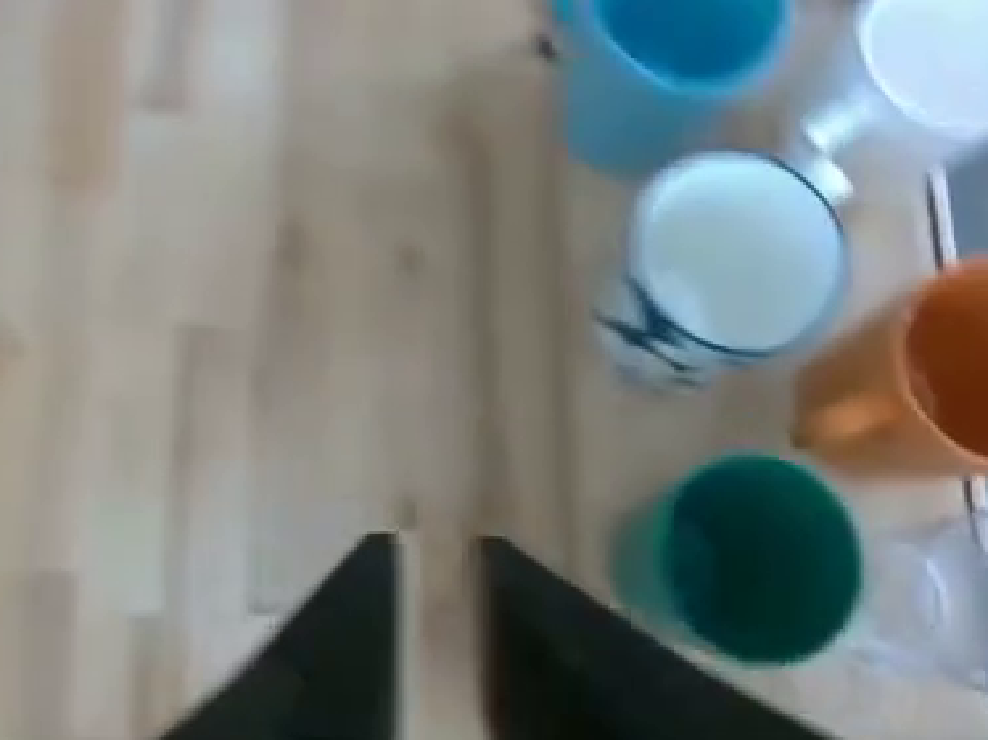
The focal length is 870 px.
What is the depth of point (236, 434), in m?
0.456
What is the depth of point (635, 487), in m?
0.411
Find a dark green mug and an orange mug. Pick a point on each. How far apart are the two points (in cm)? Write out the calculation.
Dark green mug: at (738, 569), depth: about 38.5 cm
Orange mug: at (968, 387), depth: about 38.7 cm
Gap in the image plane: about 13.4 cm
Depth gap = 38.7 - 38.5 = 0.2 cm
Distance = sqrt(gap in the image plane^2 + depth gap^2) = sqrt(13.4^2 + 0.2^2) = 13.4 cm
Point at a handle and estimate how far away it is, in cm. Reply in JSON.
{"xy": [849, 418], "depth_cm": 36.4}
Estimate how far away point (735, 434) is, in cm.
41.6
